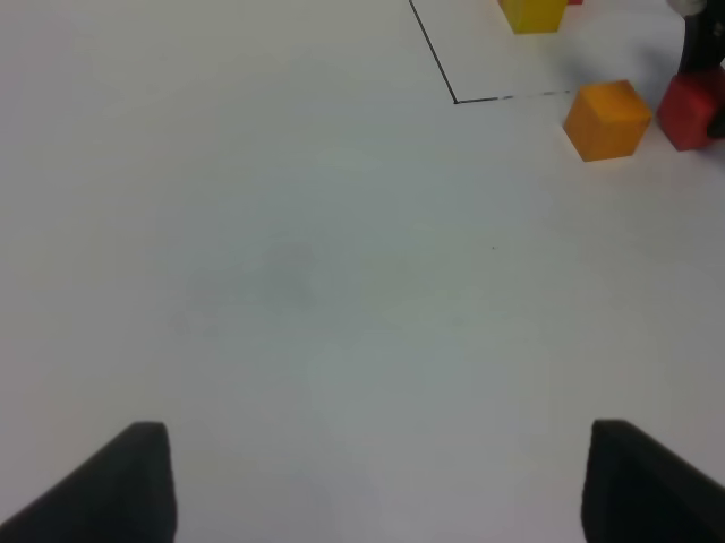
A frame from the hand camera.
Q: How far away does the point at (578, 449) sit from the point where this was shot? Report lengths in centimetres. Leave out the unit.
A: 37.5
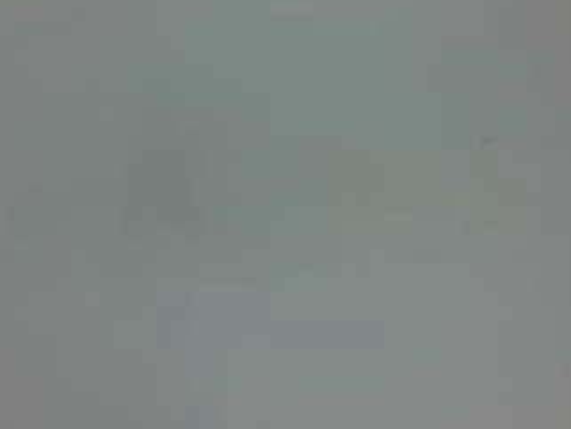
Q: How far away does the point at (303, 184) sit from the point where this was shot? Report lengths in centimetres. Leave out the unit.
A: 43.7
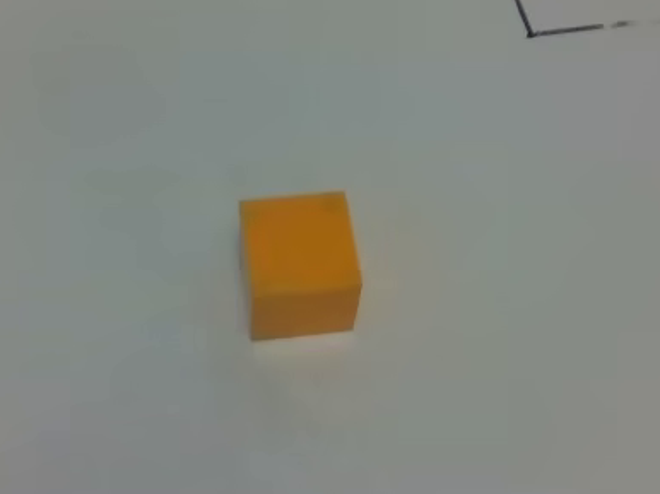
Q: How far away does the point at (551, 481) sit from the point where this was shot? Report lengths in centimetres. Leave out the unit.
A: 37.0
